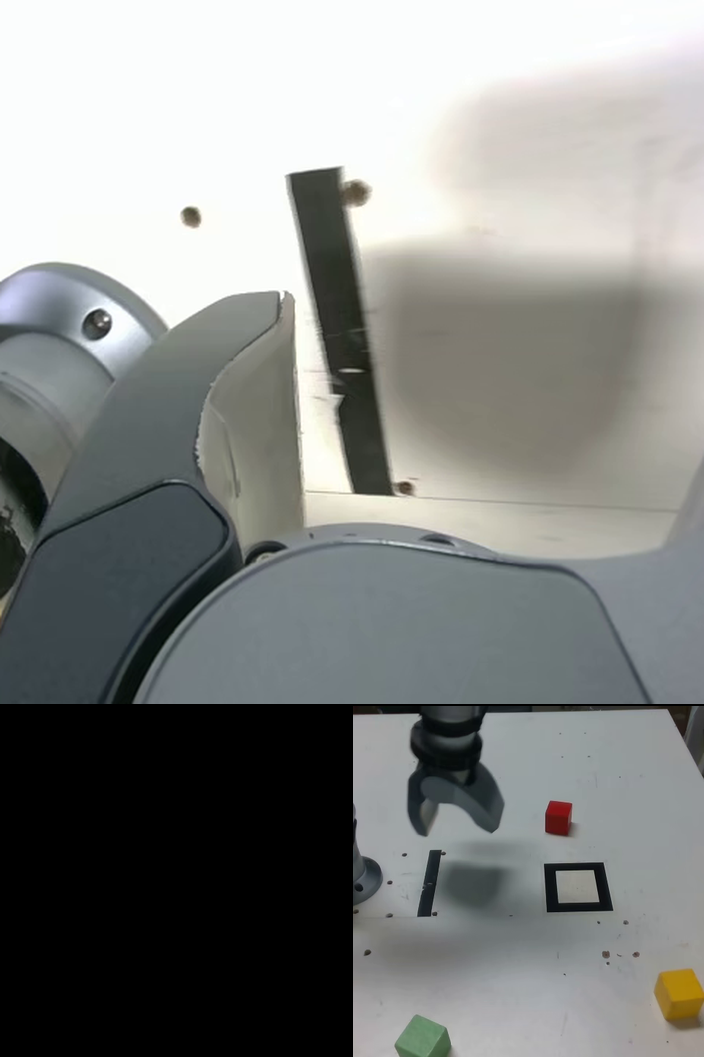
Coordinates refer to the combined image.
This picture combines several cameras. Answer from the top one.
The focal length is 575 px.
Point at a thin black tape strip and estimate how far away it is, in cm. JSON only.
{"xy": [340, 323], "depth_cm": 22.6}
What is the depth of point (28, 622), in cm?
6.1
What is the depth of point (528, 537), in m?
0.257
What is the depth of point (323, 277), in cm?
21.9
